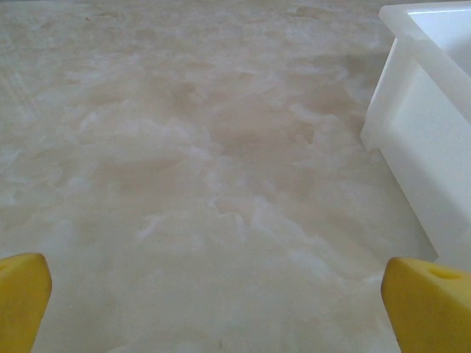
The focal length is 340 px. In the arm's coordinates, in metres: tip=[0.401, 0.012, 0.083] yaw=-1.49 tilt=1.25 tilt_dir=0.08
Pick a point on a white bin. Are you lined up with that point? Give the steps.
White bin: pixel (427, 124)
Spot straight below the gripper: (215, 347)
Offset right in the image ≈ 0.110 m
Offset up in the image ≈ 0.090 m
Image right, in the arm's axes = (cos(yaw), sin(yaw)) = (cos(-1.49), sin(-1.49)) = (0.081, -0.997)
Image up, in the arm's axes = (-sin(yaw), cos(yaw)) = (0.997, 0.081)
Move = offset right × image right + offset up × image up = 0.110 × (0.081, -0.997) + 0.090 × (0.997, 0.081) = (0.099, -0.102) m
New position = tip + move = (0.401, 0.012) + (0.099, -0.102) = (0.500, -0.090) m
Distance to move = √(0.099² + (-0.102)²) = 0.142 m
Lined up (within 0.02 m)? 0.142 ≥ 0.02, so no
